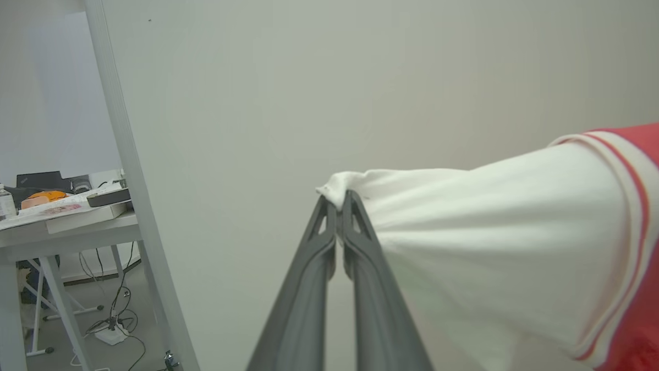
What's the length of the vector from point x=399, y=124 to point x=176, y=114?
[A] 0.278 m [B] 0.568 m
A
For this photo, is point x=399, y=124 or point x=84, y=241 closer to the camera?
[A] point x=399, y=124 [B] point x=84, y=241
A
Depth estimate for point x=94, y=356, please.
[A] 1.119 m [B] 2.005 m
A
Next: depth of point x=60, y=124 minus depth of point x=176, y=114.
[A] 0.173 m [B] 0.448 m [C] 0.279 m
C
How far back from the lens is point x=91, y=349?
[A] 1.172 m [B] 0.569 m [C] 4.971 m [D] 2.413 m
A
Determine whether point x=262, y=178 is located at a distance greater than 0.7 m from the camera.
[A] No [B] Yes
A
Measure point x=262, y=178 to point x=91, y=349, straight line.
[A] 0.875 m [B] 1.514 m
B
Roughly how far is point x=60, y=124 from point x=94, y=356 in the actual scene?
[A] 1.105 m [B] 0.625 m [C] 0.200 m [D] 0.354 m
A
